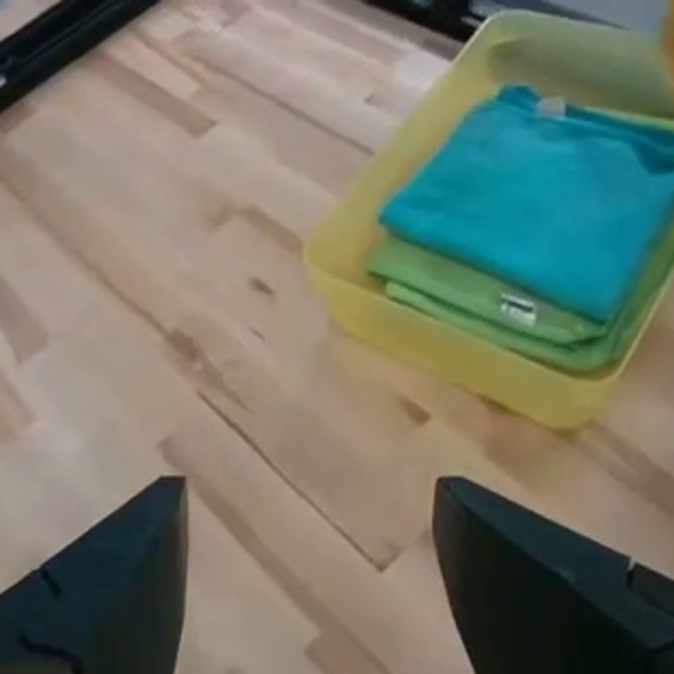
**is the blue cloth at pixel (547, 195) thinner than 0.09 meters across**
No.

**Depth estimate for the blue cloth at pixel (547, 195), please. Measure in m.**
Approx. 0.442 meters.

